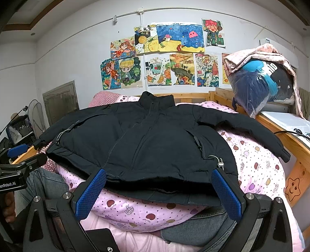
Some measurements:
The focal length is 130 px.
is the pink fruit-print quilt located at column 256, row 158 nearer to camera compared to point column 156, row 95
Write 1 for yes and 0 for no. 1
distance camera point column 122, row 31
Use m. about 1.1 meters
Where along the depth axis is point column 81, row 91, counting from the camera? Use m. about 1.5 meters
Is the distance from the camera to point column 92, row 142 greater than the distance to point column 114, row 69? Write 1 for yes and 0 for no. 0
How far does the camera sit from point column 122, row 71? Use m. about 1.3 meters
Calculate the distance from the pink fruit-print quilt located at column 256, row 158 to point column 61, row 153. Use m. about 0.5 meters
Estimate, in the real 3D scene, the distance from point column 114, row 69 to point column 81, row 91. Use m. about 0.6 meters
